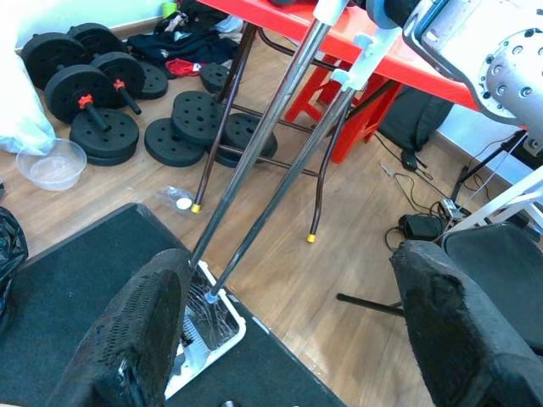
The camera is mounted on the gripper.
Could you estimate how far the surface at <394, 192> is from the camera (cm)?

Depth: 143.2 cm.

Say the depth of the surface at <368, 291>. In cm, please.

I'd say 109.6 cm.

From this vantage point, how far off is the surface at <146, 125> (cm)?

Roughly 114.5 cm.

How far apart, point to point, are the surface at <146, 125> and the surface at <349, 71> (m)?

About 0.912 m.

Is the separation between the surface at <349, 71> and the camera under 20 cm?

no

